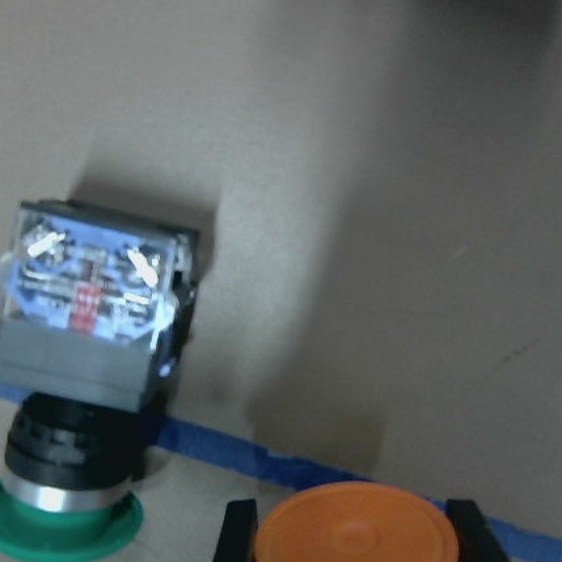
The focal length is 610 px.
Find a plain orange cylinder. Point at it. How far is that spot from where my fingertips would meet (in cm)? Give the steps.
Where the fingertips would meet: pixel (349, 534), depth ≈ 16.0 cm
Plain orange cylinder: pixel (353, 556), depth ≈ 12.4 cm
Ahead = object depth − fingertip depth = 12.4 − 16.0 = -3.6 cm
Right of the fingertips ≈ -0.2 cm
Down from the fingertips ≈ -0.9 cm
Total distance = √(ahead² + right² + down²) = √((-3.6)² + (-0.2)² + (-0.9)²) = 3.7 cm
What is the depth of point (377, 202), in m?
0.151
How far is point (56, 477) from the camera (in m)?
0.132
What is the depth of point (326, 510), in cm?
13.7
